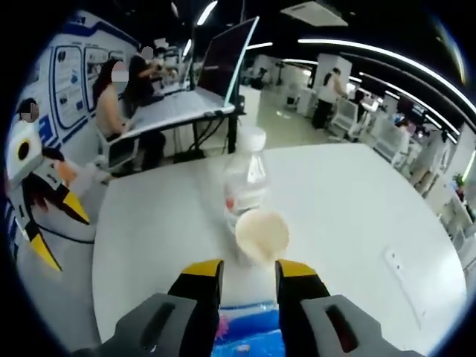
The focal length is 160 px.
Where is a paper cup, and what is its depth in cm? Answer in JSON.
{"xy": [262, 233], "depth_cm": 18.6}
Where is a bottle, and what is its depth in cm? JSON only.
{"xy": [246, 175], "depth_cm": 17.7}
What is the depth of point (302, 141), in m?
2.258
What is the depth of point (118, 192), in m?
0.303
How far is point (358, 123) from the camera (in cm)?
204.2
